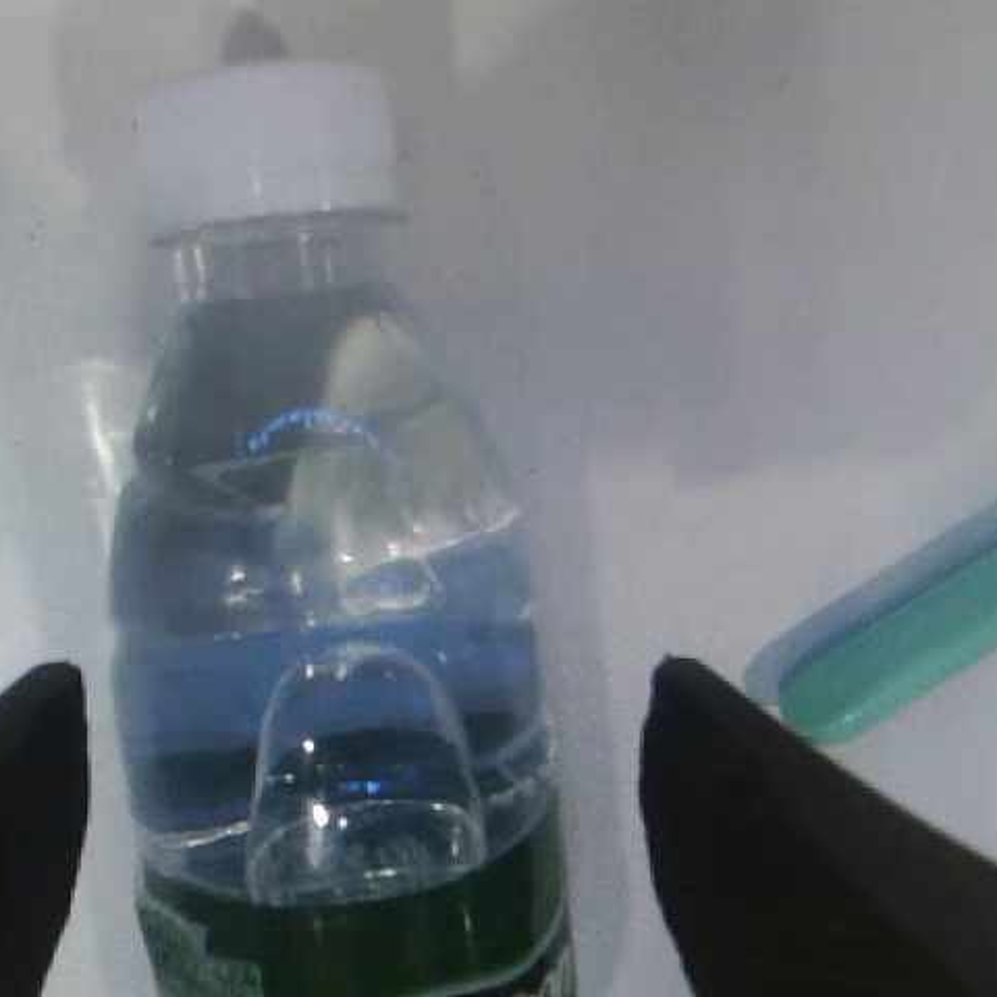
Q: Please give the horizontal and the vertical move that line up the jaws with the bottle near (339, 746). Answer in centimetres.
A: Left 0.3 centimetres; down 0.2 centimetres.
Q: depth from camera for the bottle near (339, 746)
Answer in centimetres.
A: Approximately 12.2 centimetres.
